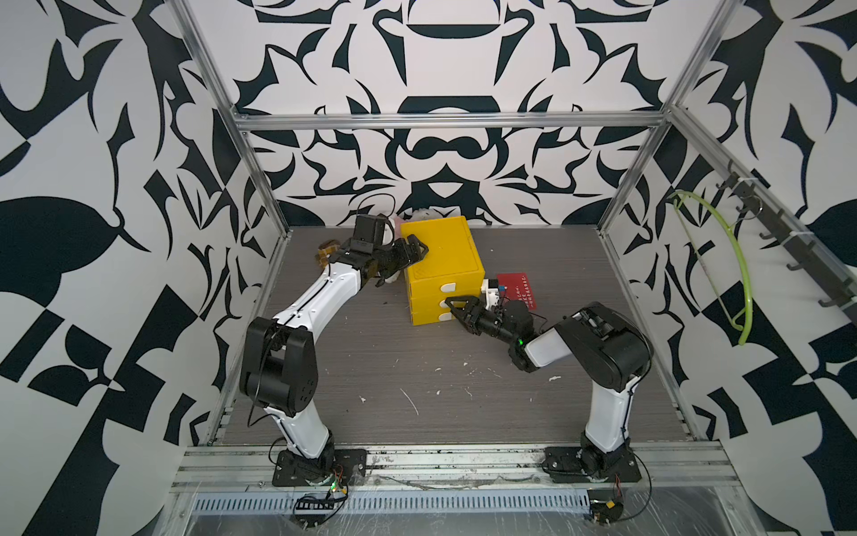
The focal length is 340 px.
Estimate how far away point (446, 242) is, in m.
0.885
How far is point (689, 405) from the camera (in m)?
0.882
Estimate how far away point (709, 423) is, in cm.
81.6
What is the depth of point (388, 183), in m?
1.126
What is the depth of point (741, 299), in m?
0.675
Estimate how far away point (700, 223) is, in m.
0.838
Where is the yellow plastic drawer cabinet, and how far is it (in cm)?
(451, 266), 84.2 cm
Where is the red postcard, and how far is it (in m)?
(517, 287), 1.063 m
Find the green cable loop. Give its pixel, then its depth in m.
(746, 327), 0.674 m
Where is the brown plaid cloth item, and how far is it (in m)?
(322, 255), 1.126 m
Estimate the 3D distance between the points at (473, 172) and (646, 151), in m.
0.515
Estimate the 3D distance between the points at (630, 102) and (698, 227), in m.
0.380
